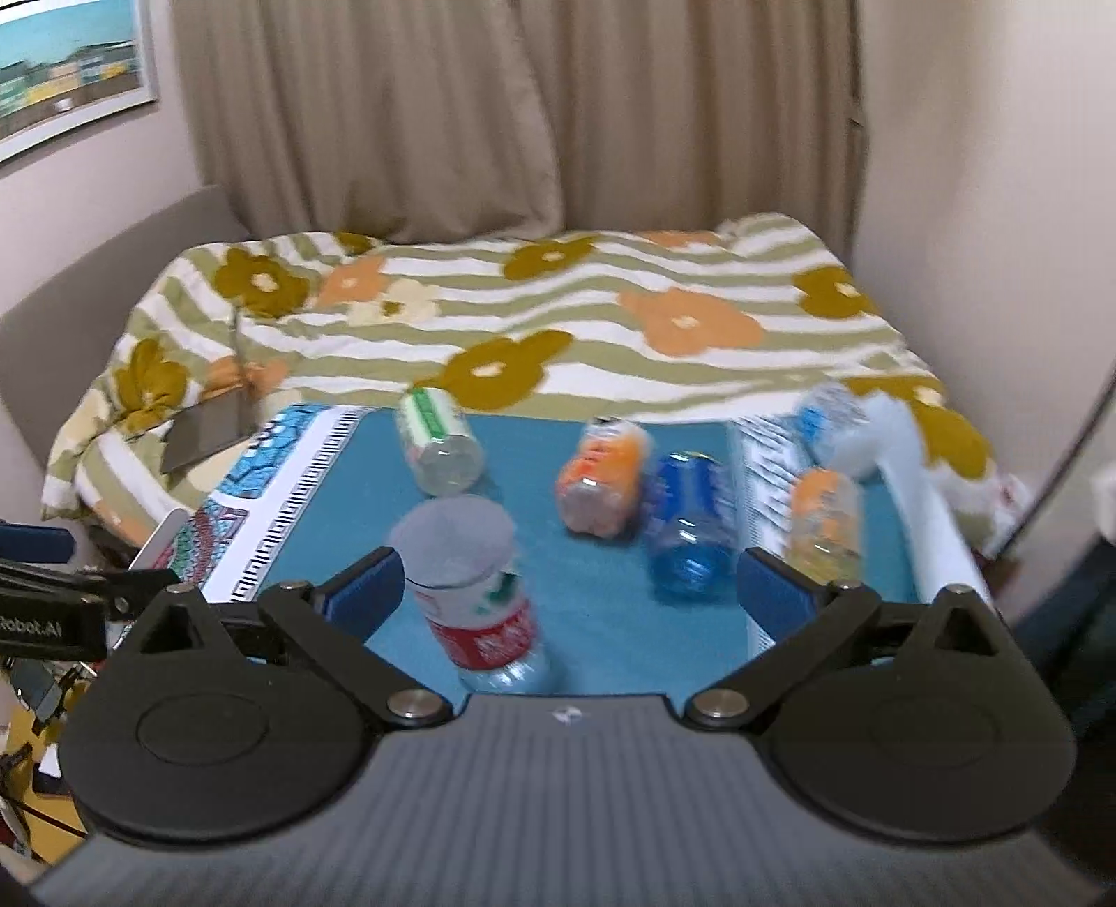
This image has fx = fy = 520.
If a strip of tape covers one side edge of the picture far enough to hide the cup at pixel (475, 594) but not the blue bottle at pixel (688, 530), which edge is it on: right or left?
left
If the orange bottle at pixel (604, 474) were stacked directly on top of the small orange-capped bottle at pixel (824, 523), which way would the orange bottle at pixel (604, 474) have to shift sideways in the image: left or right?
right
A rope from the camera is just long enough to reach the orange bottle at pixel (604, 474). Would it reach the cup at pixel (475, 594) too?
yes
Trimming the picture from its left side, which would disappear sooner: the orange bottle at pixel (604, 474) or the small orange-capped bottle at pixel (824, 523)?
the orange bottle
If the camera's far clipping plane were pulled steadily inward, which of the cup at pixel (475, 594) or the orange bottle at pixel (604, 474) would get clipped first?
the orange bottle
